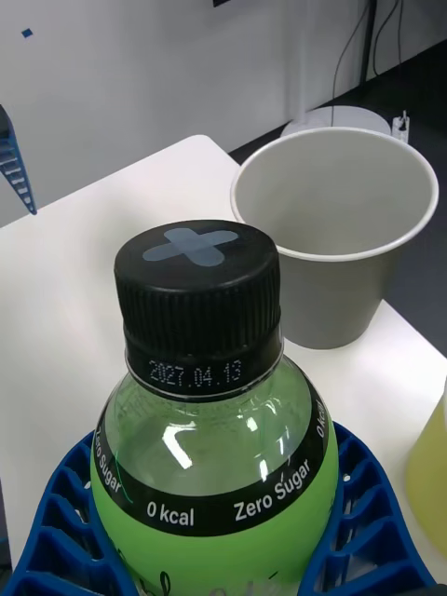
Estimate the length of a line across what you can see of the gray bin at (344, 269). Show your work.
Actual span ~ 22.5 cm
Edges: (308, 130), (379, 303)
Apparent span = sqrt((379 - 308)**2 + (303 - 130)**2) = 187 px
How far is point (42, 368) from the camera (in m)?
0.584
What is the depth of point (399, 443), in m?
0.439
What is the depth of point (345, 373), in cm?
50.0
